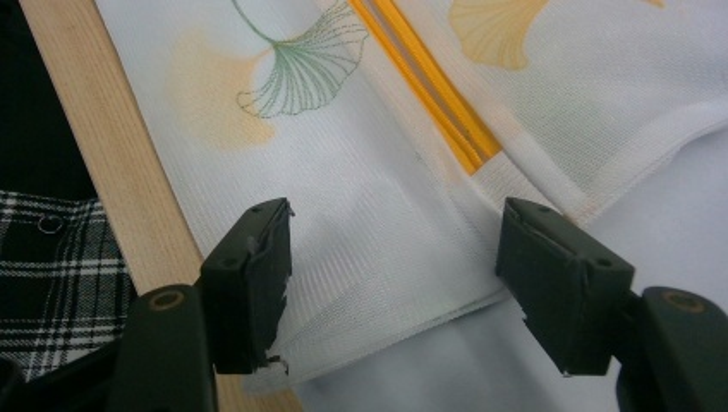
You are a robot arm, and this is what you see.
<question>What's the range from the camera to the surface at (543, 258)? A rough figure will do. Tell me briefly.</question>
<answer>Around 73 millimetres.</answer>
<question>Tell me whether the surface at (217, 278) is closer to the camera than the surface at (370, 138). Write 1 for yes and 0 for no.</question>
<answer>1</answer>
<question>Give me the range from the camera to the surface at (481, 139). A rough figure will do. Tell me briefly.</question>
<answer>Maybe 103 millimetres.</answer>
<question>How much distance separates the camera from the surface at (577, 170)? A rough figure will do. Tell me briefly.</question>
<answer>Somewhere near 99 millimetres.</answer>
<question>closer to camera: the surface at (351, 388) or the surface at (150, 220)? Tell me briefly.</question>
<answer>The surface at (351, 388).</answer>
